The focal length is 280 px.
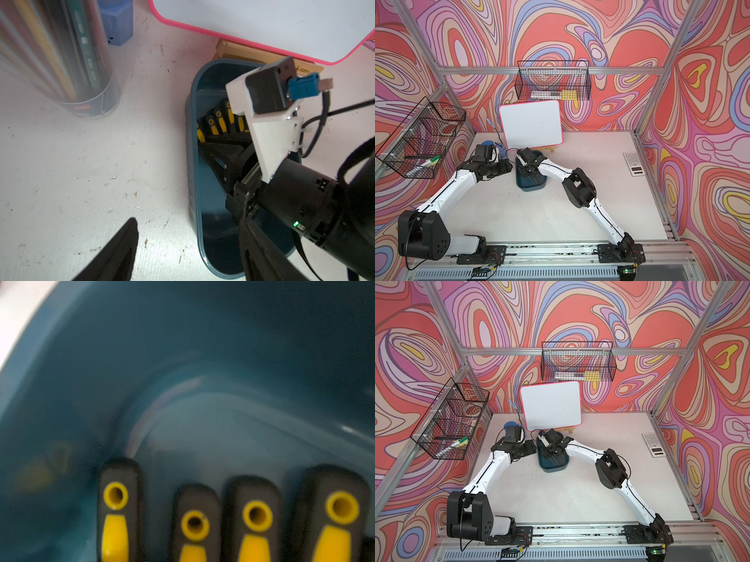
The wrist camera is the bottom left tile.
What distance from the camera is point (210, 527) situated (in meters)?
0.095

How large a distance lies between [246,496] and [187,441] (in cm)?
2.7

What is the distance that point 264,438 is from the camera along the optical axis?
0.364 feet

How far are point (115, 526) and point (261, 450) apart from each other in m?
0.059

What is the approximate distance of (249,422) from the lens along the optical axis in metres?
0.111

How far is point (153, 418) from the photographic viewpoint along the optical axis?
0.109 m

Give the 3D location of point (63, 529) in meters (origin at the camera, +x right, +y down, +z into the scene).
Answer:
(-0.048, 0.039, 0.099)

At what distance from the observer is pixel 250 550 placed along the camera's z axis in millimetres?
95

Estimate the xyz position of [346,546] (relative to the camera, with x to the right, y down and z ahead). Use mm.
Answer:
(46, 35, 96)

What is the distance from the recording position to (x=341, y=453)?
0.112 meters

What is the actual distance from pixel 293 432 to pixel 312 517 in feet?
0.092

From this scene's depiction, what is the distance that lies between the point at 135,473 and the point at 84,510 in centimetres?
3.1

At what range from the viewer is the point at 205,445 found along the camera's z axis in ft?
0.358

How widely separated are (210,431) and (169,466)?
0.020 m

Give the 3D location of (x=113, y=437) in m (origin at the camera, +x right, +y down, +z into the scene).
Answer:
(-0.030, 0.006, 0.106)

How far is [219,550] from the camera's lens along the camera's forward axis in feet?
0.313

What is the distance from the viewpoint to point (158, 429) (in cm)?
10.9
